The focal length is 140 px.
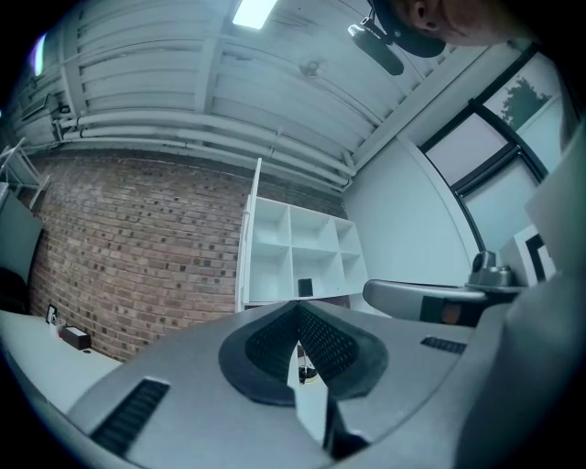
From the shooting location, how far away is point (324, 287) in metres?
1.081

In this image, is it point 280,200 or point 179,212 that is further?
point 280,200

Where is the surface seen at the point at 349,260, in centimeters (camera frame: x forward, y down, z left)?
(121.3, 25.6, -49.9)

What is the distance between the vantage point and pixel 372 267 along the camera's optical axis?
1.347 metres

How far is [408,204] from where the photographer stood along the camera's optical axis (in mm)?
1075

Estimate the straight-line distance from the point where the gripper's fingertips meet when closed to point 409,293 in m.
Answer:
0.083

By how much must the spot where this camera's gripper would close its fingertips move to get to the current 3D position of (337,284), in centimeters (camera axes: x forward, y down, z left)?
(86.0, 33.1, -30.6)

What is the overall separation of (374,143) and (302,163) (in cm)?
93.2

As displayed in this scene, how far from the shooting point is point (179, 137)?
0.923 metres

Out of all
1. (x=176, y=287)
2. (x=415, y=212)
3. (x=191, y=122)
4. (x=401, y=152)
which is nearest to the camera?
(x=176, y=287)

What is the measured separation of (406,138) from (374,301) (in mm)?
1809

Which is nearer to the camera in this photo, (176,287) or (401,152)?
(176,287)

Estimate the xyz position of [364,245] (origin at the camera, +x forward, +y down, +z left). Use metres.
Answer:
(1.480, 0.139, -0.797)

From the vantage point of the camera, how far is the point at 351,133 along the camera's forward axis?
1388mm

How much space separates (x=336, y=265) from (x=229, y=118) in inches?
70.87

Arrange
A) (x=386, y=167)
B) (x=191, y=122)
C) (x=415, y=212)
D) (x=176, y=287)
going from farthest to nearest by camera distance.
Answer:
(x=386, y=167) → (x=415, y=212) → (x=191, y=122) → (x=176, y=287)

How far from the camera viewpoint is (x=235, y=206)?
1.137 meters

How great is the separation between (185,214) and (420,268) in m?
1.956

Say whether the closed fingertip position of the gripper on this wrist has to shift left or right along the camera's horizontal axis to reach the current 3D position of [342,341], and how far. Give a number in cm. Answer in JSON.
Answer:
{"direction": "right", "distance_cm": 1.7}

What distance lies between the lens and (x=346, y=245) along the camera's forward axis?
1.276 m

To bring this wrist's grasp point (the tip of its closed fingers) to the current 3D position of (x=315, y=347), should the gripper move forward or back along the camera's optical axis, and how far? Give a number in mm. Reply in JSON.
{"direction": "back", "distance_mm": 28}

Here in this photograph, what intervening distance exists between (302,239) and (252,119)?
1382mm

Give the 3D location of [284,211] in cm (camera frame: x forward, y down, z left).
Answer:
(104.2, -16.6, 8.2)

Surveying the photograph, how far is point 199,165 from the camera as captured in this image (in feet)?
3.705

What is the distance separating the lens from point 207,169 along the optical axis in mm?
1155

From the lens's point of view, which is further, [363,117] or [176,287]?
[363,117]

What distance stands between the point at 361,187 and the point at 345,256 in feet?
3.364
